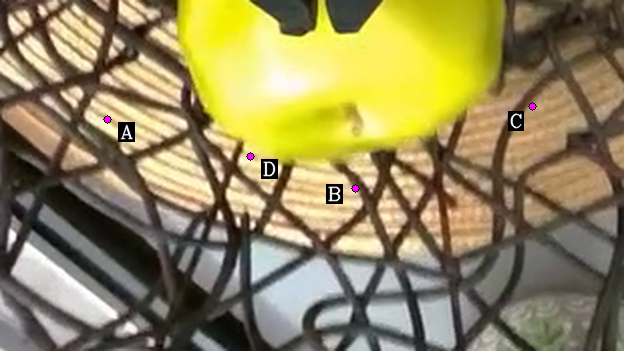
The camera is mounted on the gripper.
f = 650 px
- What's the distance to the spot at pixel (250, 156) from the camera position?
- 20.7 centimetres
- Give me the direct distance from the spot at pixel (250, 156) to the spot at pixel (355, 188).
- 3.4 centimetres
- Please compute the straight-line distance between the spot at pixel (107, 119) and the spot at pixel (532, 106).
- 13.0 centimetres
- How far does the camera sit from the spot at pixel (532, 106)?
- 20.0 centimetres
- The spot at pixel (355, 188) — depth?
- 20.4 centimetres
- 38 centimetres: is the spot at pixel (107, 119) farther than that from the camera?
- Nope
